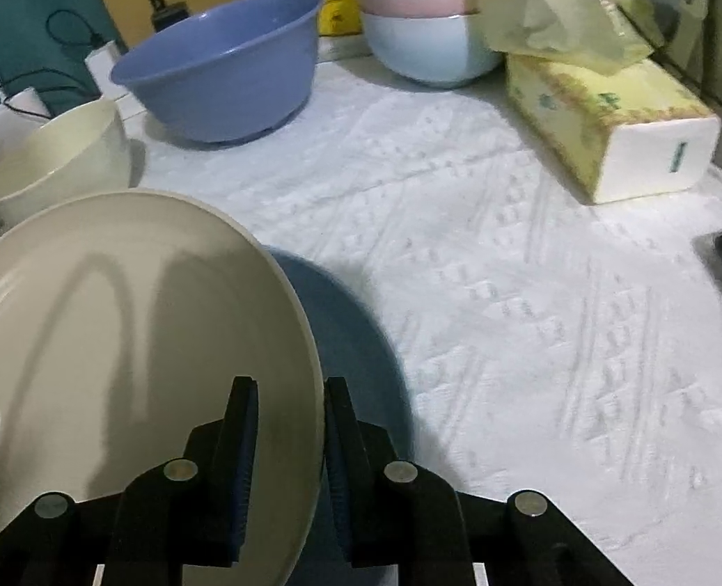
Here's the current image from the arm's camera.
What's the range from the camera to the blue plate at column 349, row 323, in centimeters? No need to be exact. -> roughly 15 centimeters
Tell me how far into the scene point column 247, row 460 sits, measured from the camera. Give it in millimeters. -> roughly 88 millimeters
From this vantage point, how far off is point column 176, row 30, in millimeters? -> roughly 291 millimeters
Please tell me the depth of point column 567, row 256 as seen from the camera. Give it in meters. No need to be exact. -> roughly 0.19 meters
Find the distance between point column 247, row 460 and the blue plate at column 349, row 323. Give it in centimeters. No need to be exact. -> roughly 7 centimeters
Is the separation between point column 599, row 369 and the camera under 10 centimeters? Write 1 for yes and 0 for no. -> 0
